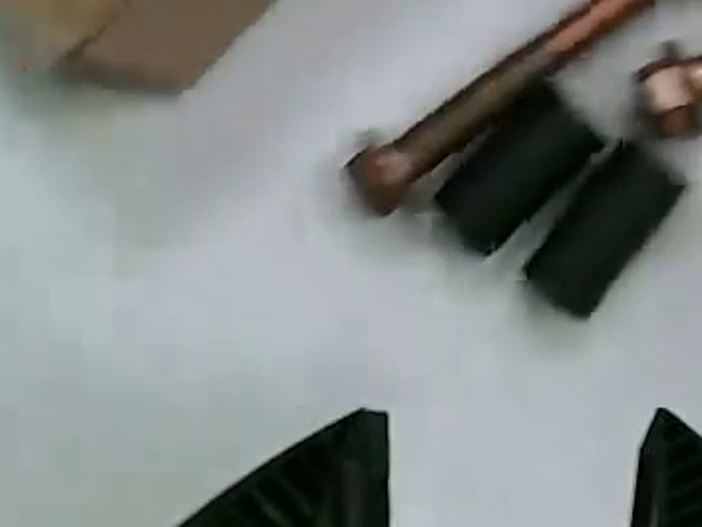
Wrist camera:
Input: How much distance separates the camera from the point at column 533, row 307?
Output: 198 mm
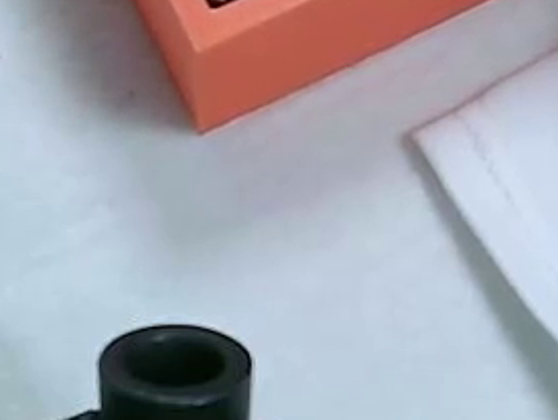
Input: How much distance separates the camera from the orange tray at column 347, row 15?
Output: 168 mm
